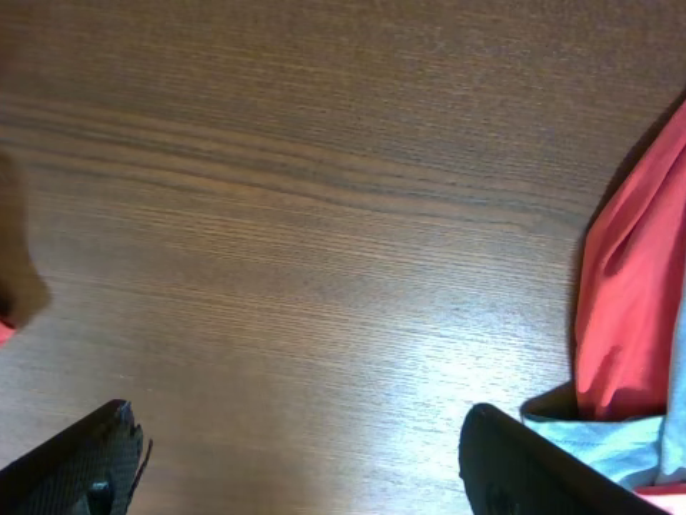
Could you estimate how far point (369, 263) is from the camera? 27.6cm
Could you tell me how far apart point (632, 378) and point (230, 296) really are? 24.9cm
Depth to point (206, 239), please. 26.5cm
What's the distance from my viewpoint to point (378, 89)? 24.4cm
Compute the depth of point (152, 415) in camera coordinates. 30.5cm
